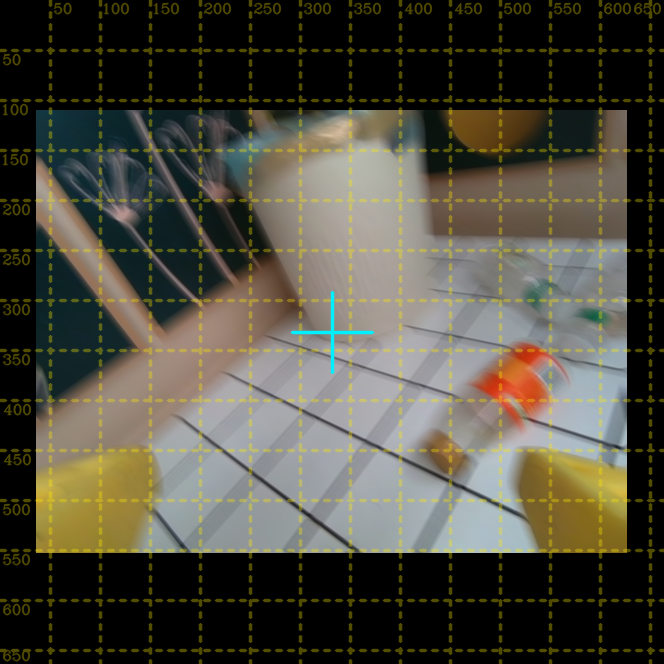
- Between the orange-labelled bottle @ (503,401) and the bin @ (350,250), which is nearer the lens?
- In this photo, of the bin @ (350,250) and the orange-labelled bottle @ (503,401), the one closer to the camera is the orange-labelled bottle.
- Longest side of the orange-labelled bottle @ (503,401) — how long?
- At full length, the orange-labelled bottle @ (503,401) measures close to 161 mm.
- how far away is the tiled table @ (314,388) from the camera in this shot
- The tiled table @ (314,388) lies at roughly 514 mm from the camera.
